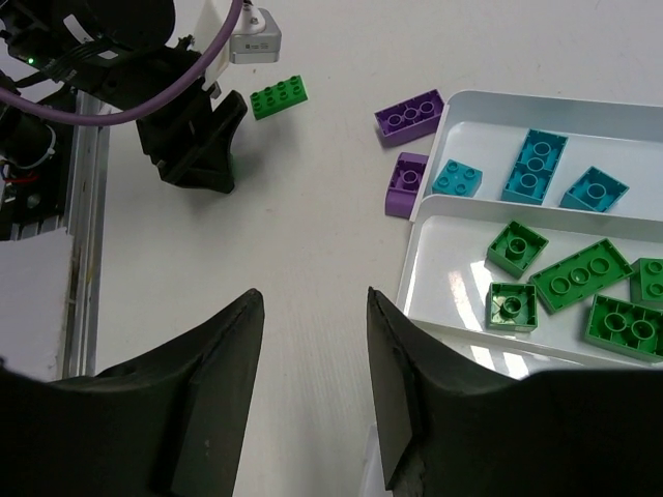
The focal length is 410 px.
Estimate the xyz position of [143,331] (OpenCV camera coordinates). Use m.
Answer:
(-0.187, 0.077, 0.401)

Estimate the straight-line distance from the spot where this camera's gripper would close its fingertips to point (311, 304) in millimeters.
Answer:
218

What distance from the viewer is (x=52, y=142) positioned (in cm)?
51.8

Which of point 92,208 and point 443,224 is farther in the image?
point 92,208

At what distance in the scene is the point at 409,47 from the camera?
445 millimetres

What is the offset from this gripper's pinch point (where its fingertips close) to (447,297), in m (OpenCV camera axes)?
(0.100, 0.019, 0.182)

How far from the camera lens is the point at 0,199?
522 mm

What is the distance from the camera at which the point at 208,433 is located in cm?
8.6

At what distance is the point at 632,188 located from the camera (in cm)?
32.5

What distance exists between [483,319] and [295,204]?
0.206 metres

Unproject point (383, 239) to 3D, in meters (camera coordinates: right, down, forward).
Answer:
(0.047, -0.014, 0.369)

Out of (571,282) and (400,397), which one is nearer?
(400,397)

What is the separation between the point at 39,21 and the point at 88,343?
300mm

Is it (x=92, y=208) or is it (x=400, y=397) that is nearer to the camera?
(x=400, y=397)

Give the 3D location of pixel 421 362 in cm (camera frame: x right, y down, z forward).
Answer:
(1.8, 2.2, 8.3)

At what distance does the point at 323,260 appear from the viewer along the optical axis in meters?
0.378

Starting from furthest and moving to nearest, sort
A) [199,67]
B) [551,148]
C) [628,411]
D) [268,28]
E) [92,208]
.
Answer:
[92,208] → [551,148] → [268,28] → [199,67] → [628,411]

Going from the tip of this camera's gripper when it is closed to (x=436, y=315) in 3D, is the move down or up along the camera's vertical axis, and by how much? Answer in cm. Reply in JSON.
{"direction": "down", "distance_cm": 3.2}

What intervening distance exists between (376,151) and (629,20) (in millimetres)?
270

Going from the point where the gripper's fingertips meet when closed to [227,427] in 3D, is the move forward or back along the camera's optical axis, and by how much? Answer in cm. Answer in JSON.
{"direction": "back", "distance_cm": 4.8}

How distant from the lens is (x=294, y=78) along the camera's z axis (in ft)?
1.501

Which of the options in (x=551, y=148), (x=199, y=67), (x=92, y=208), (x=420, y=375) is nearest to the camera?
(x=420, y=375)

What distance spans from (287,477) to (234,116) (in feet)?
0.977

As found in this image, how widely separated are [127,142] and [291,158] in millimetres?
233

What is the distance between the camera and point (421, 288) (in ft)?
1.112

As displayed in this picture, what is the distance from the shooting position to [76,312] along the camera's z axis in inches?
17.21

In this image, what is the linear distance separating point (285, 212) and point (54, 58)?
21.6 cm
